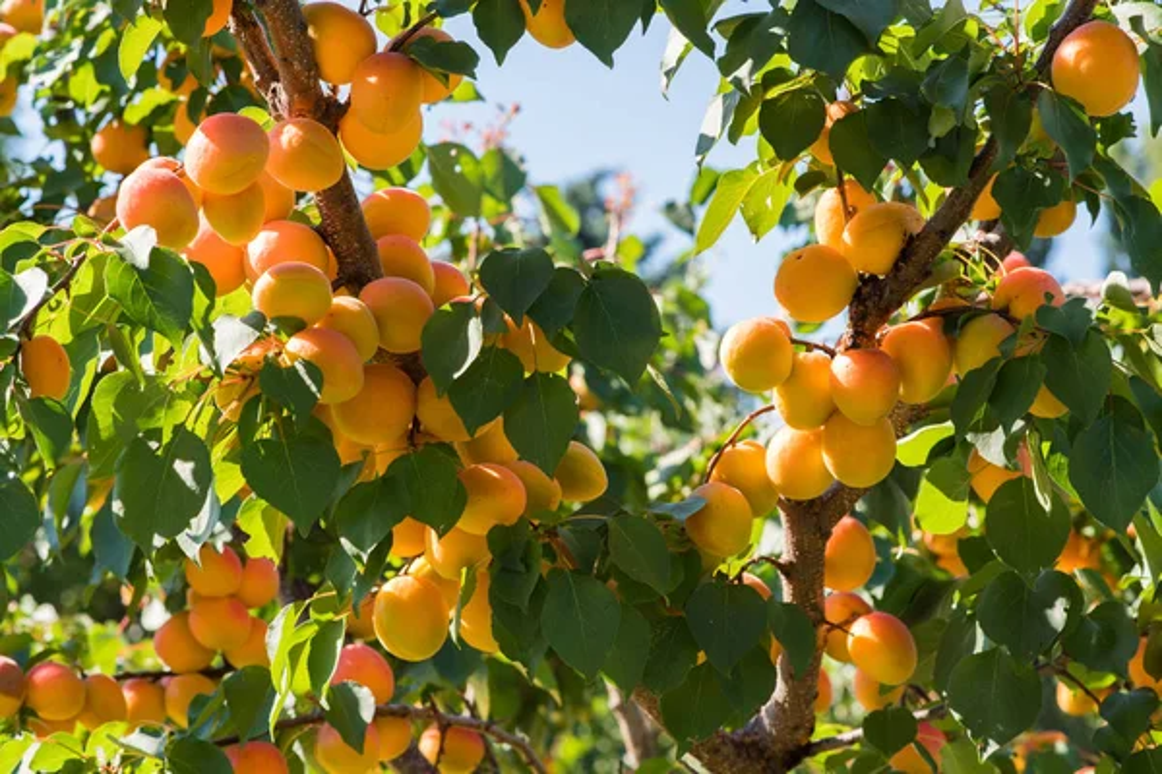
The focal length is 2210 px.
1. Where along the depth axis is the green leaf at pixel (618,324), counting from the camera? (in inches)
44.9
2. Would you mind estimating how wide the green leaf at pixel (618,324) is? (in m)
0.045
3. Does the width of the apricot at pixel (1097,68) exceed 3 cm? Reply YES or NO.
YES
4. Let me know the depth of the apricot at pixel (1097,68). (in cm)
117.9
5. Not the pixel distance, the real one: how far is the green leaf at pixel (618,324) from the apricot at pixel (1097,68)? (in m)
0.293
